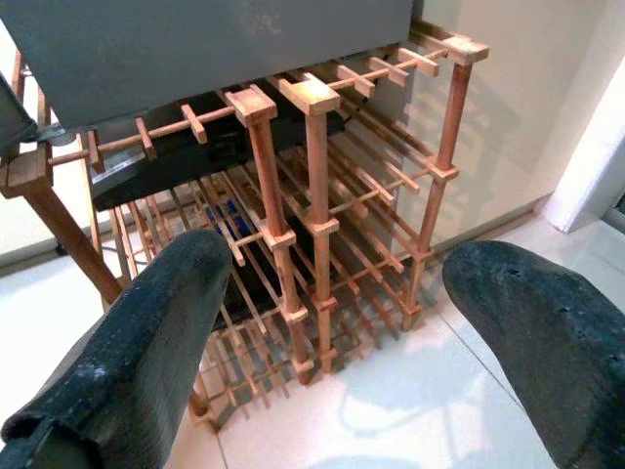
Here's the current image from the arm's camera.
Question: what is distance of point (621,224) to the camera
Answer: 41.8 inches

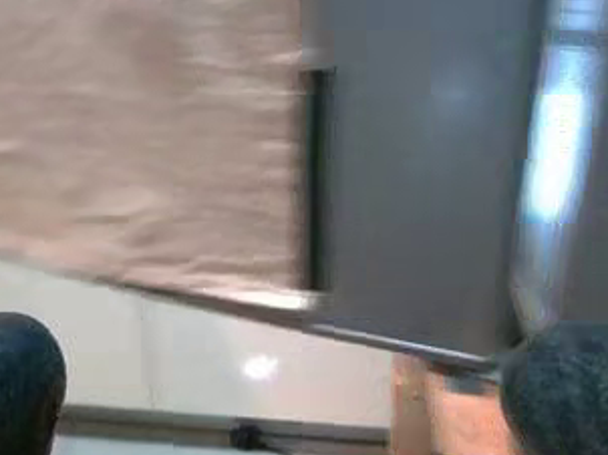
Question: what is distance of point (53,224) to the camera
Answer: 19.3 inches

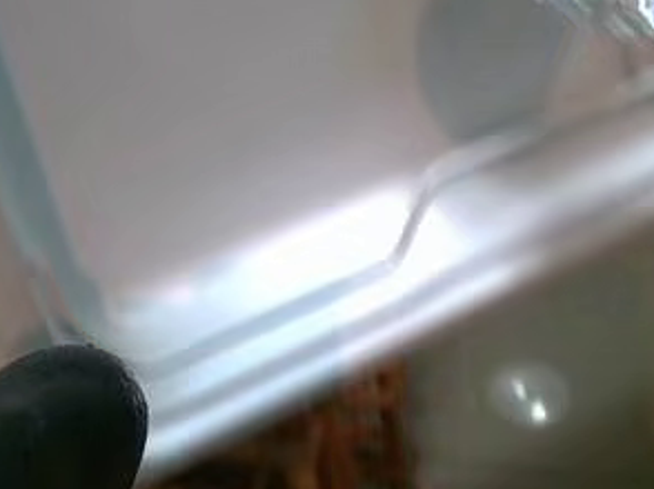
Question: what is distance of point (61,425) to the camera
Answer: 3.2 inches

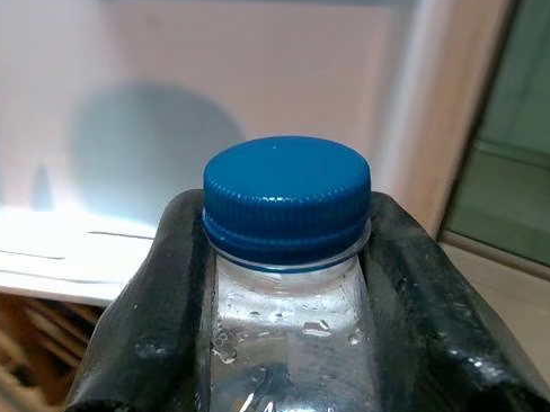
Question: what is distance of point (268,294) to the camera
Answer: 3.0 inches

